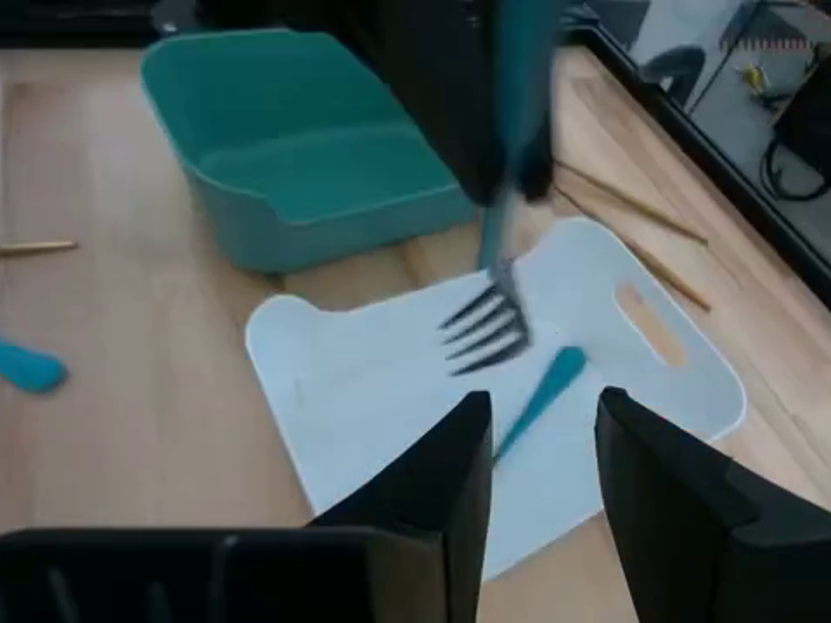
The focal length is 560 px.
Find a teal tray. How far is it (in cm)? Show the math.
Position in the image: (321, 179)
Edges: (252, 32), (358, 250)
Size in pixels = sqrt((358 - 252)**2 + (250 - 32)**2) = 242 px
True size ~ 15.5 cm
Depth = focal length * true size / size in pixels = 560 * 15.5 / 242 = 35.9 cm
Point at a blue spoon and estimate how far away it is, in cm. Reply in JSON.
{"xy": [28, 369], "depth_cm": 26.7}
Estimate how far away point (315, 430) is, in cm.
28.5
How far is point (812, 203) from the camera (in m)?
2.173
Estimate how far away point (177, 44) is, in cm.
32.3
